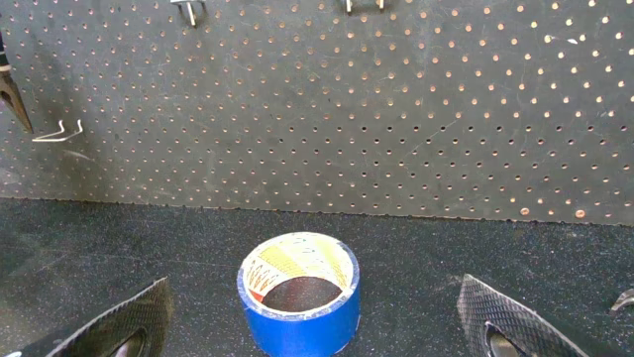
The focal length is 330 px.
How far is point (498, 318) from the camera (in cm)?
7.8
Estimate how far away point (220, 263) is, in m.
0.33
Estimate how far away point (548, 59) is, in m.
0.28
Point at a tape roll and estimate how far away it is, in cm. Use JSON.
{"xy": [298, 322], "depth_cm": 20.6}
